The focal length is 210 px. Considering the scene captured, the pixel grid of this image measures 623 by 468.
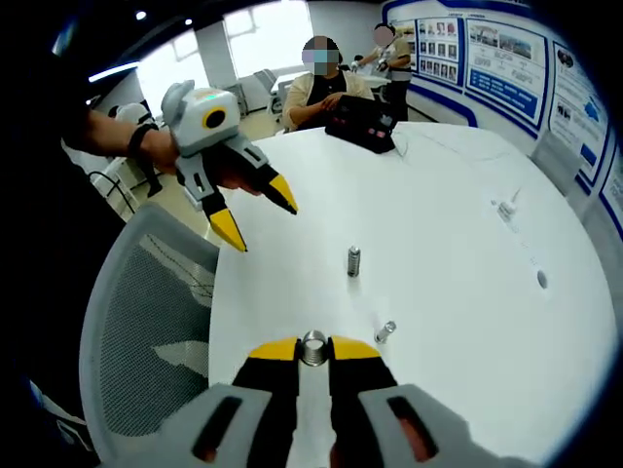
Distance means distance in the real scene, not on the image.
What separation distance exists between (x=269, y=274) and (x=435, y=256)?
25.8 cm

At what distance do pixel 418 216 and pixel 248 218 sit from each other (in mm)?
318

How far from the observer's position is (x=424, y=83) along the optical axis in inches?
85.32

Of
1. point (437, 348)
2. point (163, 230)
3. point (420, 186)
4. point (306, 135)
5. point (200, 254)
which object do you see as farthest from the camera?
point (306, 135)

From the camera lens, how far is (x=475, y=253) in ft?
0.879

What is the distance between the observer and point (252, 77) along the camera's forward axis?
3.020 metres

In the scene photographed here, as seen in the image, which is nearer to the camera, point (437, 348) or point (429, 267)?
point (437, 348)

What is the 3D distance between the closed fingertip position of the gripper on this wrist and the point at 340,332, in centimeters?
12.1

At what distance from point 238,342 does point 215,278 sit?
0.387 feet

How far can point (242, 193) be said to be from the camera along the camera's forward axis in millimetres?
439

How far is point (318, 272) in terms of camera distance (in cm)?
29.1

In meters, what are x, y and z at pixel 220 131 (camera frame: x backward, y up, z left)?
(-0.181, 0.119, 0.102)

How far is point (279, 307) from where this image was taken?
0.264 m

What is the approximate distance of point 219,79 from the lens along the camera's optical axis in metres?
2.836

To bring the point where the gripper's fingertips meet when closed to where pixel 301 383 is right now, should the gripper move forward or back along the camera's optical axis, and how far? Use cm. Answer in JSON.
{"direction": "forward", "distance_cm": 7.2}

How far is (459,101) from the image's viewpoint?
169.2 centimetres

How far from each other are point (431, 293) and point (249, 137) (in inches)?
120.76

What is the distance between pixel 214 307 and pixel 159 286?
0.097 m

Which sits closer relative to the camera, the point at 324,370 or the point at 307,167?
the point at 324,370

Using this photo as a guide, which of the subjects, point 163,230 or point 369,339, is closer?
point 369,339

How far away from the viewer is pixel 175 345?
0.227m

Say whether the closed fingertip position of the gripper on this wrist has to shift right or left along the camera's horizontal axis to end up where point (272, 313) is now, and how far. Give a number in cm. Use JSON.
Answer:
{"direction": "left", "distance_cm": 6.2}

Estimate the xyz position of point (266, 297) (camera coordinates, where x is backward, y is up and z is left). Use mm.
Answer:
(-275, -79, 69)

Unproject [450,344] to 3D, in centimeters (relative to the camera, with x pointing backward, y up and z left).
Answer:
(-19.6, -13.2, -17.3)

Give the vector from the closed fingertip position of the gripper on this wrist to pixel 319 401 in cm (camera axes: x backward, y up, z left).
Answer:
(-5.7, -12.1, -0.1)

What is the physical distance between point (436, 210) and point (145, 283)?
1.669 ft

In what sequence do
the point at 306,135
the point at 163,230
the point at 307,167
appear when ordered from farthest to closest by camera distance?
the point at 306,135, the point at 307,167, the point at 163,230
